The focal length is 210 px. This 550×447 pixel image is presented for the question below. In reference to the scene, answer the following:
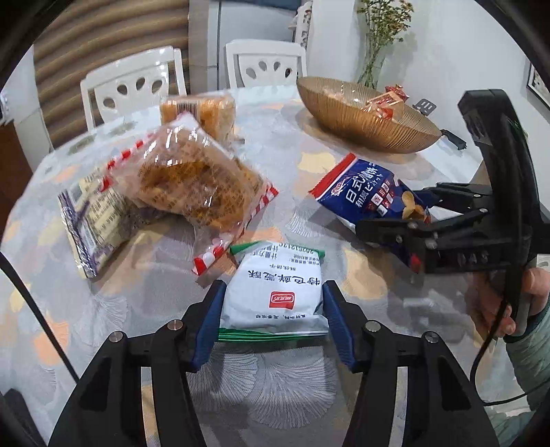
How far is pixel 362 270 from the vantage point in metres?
0.151

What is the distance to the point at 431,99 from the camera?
0.538m

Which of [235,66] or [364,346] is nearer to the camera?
[364,346]

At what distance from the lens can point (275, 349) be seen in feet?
0.363

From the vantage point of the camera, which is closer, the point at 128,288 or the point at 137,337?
the point at 137,337

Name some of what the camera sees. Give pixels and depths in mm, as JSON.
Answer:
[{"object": "blue bag", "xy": [371, 197], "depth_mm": 151}, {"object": "purple-edged packet", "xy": [92, 220], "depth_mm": 120}]

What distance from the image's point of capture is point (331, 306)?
9.6cm

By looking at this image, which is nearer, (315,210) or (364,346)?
(364,346)

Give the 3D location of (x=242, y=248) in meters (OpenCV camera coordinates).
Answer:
(-0.020, 0.013, 0.140)

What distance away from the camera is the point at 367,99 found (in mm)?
368

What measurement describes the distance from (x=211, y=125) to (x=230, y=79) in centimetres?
61.1

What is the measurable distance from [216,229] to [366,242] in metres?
0.113

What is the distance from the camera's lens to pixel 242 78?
0.611 m

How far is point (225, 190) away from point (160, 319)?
9.5cm

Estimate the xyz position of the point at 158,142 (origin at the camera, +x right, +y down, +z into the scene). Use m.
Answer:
(-0.071, -0.054, 0.109)

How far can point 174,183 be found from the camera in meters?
0.117

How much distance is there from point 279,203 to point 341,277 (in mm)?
86

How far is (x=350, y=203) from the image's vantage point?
15.3 centimetres
